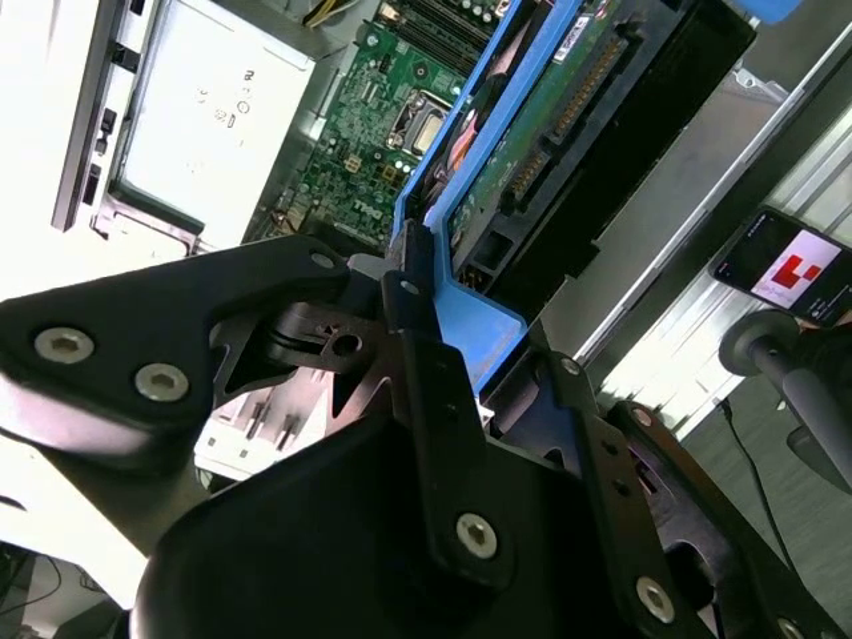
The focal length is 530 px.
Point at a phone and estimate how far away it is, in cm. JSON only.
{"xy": [776, 260], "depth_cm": 49.9}
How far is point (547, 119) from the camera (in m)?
0.125
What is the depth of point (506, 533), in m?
0.071
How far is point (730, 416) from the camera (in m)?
0.585
